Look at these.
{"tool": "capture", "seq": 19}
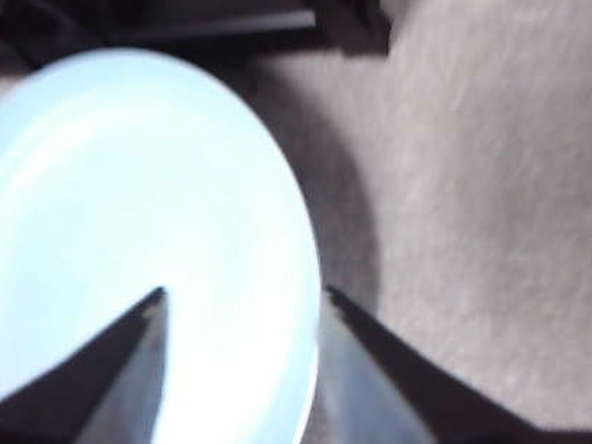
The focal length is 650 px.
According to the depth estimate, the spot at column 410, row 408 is 88 mm from the camera.
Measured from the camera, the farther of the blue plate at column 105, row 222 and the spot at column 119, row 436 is the blue plate at column 105, row 222.
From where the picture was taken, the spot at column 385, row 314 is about 221 mm away.
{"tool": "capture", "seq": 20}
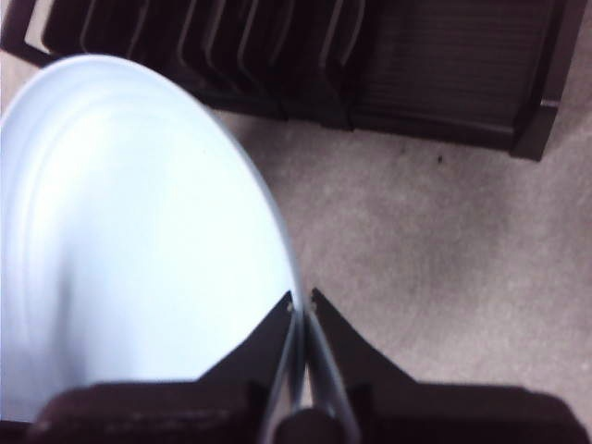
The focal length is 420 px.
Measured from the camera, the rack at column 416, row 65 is 274 mm away.
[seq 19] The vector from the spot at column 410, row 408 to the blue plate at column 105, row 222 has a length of 213 mm.
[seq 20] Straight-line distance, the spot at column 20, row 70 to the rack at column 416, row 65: 436 mm.
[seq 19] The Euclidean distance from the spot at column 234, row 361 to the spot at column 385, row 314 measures 60 mm.
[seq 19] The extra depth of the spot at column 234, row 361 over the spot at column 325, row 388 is 115 mm.
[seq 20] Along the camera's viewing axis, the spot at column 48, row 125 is 185 mm out.
